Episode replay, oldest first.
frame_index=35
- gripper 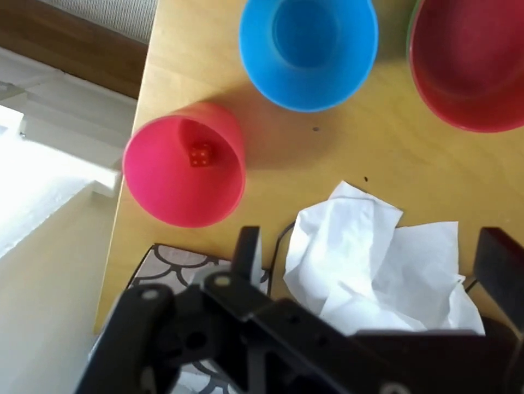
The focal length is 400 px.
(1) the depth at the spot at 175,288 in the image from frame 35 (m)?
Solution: 0.335m
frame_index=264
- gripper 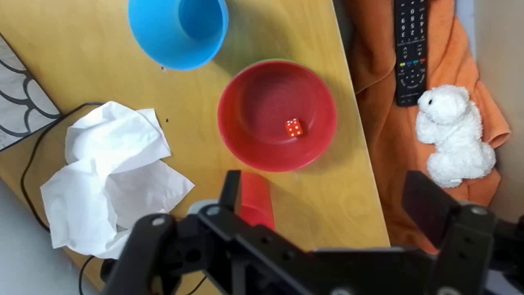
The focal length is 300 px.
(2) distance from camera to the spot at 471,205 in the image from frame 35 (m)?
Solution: 0.346m
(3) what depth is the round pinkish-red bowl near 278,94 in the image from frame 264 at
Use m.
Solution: 0.338m
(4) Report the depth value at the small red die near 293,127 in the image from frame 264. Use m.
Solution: 0.340m
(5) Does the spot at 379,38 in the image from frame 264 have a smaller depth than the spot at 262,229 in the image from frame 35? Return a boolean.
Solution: false
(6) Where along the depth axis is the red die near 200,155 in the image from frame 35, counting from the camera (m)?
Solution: 0.322m
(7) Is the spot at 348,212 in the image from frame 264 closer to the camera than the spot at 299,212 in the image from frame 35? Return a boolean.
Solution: false
